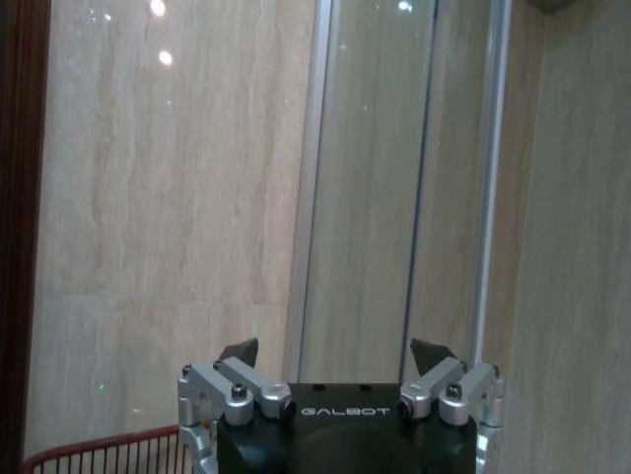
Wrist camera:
Q1. How far is pixel x=539, y=234 from me, looking through this camera? Round it.
A1. 111 centimetres

Q2. What's the z-distance of pixel x=359, y=152 from the camera? Round it.
A2. 73 centimetres

Q3. Distance from camera to pixel x=318, y=165 minus distance to pixel x=296, y=404: what is it? Round it.
A3. 66 centimetres

Q4. Tell me if pixel x=74, y=119 is beyond 100 centimetres from the camera. Return a boolean.
A4. false

Q5. how much further is pixel x=259, y=325 than pixel x=105, y=69 from the cam
Round it.
A5. 16 centimetres

